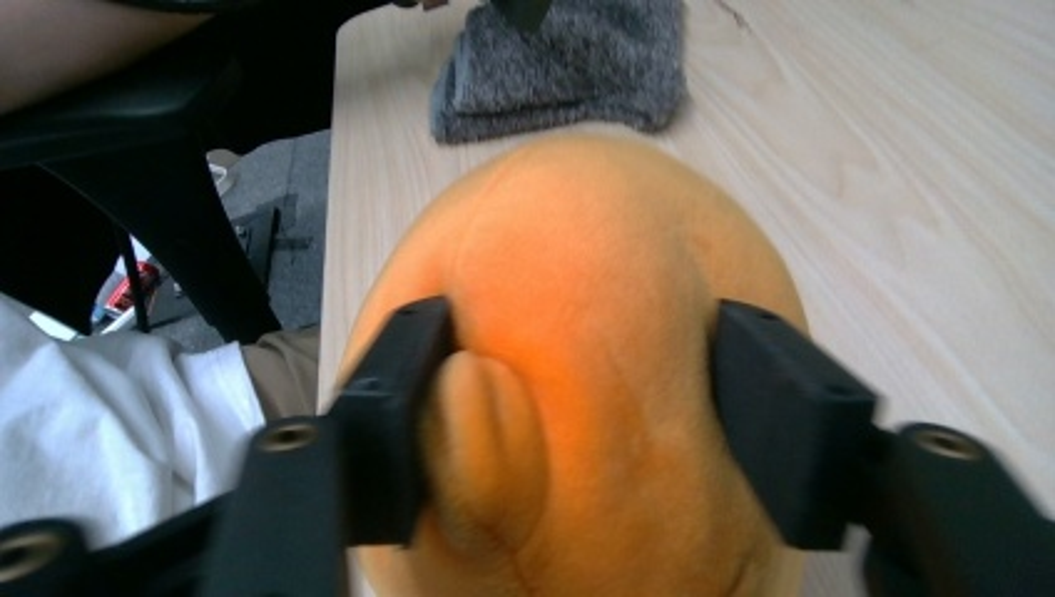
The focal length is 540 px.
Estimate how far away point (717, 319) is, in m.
0.095
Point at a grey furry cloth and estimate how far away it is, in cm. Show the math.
Location: (561, 60)
Opposite edges: (442, 73), (683, 65)
Size in the image = sqrt((683 - 442)^2 + (73 - 65)^2) = 241 px
Physical size ≈ 13.7 cm
Distance from the camera = focal length * physical size / size in the image = 540 * 13.7 / 241 = 30.7 cm
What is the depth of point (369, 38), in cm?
42.4
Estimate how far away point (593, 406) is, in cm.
8.3
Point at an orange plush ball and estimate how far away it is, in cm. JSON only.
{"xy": [585, 349], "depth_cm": 8.5}
